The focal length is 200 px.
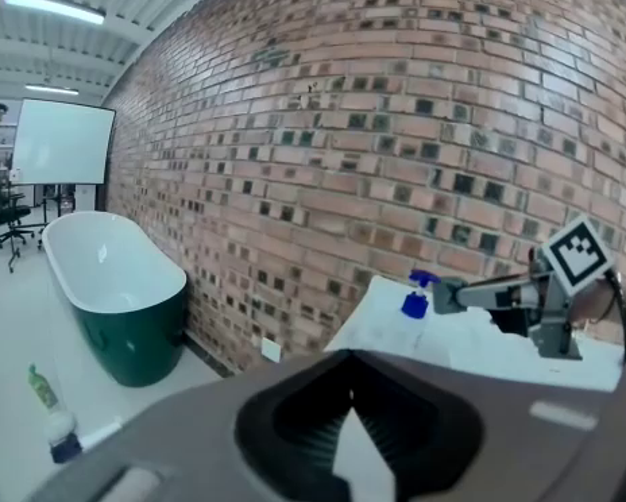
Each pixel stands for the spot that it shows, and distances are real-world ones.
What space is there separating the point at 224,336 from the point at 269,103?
0.984 m

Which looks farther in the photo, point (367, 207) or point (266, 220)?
point (266, 220)

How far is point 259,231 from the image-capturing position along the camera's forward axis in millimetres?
692

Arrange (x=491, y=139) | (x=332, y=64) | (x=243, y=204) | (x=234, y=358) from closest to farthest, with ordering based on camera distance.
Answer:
(x=491, y=139) → (x=332, y=64) → (x=243, y=204) → (x=234, y=358)

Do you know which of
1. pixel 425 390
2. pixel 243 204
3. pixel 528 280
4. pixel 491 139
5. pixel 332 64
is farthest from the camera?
pixel 243 204

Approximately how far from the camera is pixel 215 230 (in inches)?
31.76

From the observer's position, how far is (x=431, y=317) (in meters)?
0.432

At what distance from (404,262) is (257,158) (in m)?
0.577

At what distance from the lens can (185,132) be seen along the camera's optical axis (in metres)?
0.858

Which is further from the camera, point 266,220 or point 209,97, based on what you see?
point 209,97

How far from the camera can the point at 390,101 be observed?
439 millimetres

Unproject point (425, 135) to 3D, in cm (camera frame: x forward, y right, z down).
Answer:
(41.5, 27.0, -28.8)

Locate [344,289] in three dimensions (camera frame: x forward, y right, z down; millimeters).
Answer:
(575, 91, 112)

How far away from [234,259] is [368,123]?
2.154 feet

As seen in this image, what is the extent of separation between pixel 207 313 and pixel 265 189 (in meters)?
0.678

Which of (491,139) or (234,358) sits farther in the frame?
(234,358)

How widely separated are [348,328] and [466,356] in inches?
10.08

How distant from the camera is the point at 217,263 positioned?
827 mm

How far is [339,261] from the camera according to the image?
572 millimetres

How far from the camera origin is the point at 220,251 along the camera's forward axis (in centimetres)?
80.8

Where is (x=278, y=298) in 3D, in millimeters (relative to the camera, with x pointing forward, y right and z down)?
(696, -120, 165)

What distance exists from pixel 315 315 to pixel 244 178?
0.529 metres

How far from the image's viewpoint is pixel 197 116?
0.804 metres
